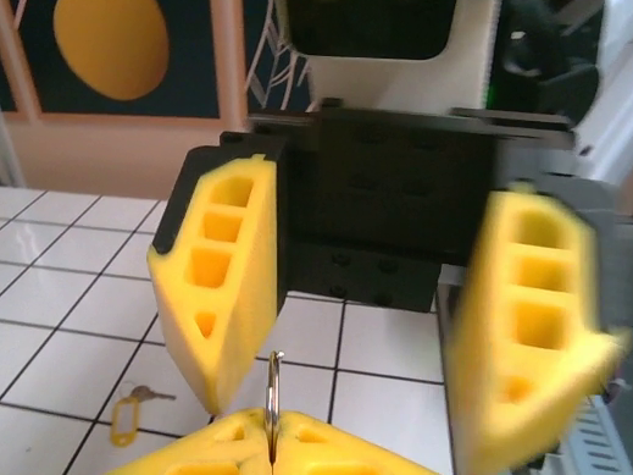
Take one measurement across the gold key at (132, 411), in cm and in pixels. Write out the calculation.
Actual size ≈ 5.4 cm
Edge pixels: (109, 435), (154, 390)
Size in the image = √((154 − 109)² + (435 − 390)²) = 64 px
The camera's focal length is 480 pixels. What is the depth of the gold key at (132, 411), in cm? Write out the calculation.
Distance = focal length × actual size / size in the image = 480 × 5.4 / 64 = 40.5 cm
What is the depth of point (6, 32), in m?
0.722
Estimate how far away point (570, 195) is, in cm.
11.4
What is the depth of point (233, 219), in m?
0.122
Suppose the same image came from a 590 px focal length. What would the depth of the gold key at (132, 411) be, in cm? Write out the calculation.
Distance = focal length × actual size / size in the image = 590 × 5.4 / 64 = 49.8 cm
